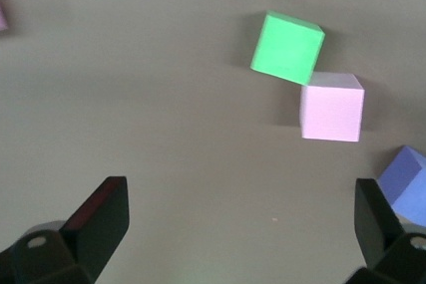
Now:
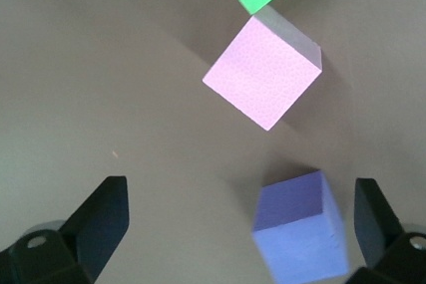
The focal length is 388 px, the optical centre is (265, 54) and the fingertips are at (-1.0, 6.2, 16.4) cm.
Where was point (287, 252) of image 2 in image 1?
[420, 206]
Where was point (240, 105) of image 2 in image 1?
[332, 137]
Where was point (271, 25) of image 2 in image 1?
[319, 82]
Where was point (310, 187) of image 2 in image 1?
[406, 158]
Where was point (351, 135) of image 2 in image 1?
[407, 111]
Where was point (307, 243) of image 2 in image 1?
out of view
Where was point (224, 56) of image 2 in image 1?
[307, 116]
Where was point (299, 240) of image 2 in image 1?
[421, 194]
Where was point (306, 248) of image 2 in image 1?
out of view
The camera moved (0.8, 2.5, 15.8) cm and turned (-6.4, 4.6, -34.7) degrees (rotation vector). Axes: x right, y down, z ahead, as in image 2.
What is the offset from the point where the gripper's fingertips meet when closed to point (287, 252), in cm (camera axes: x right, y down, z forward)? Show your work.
In image 1: (420, 206)
Lens distortion: small
Corrected for the turn = (420, 206) rotated by (6.4, -4.6, 34.7) degrees = (287, 206)
Parallax in y = 206 - 252 = -46 px
Pixels from centre = 206 - 54 = 152 px
Depth = (focal length * move down - pixels from centre * move ahead) / parallax = (388 * 2.5 - 152 * 15.8) / (-46) = (970 - 2401.6) / (-46) = -1431.6 / (-46) = 31.1 cm
Right of the camera: about 1.8 cm
Down from the camera: about 16.1 cm
From the fingertips = (right, down, depth) - fingertips = (1.8, 16.1, 31.1) - (-1.0, 6.2, 16.4) = (2.8, 9.9, 14.7) cm
If I closed now, would that point be between the fingertips? no
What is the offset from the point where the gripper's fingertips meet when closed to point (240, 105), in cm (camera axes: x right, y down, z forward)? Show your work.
In image 1: (332, 137)
Lens distortion: small
Corrected for the turn = (332, 137) rotated by (6.4, -4.6, 34.7) degrees = (256, 108)
Parallax in x = 256 - 240 = 16 px
Pixels from centre = 256 - 265 = -9 px
Depth = (focal length * move right - pixels from centre * move ahead) / parallax = (388 * 0.8 - (-9) * 15.8) / 16 = (310.4 - (-142.2)) / 16 = 452.6 / 16 = 28.3 cm
Right of the camera = (x - centre x) * depth / focal length = (240 - 265) * 28.3 / 388 = -1.8 cm
Down from the camera = (y - centre y) * depth / focal length = (105 - 54) * 28.3 / 388 = 3.7 cm
From the fingertips = (right, down, depth) - fingertips = (-1.8, 3.7, 28.3) - (-1.0, 6.2, 16.4) = (-0.8, -2.5, 11.9) cm
If I closed now, would that point be between the fingertips? no
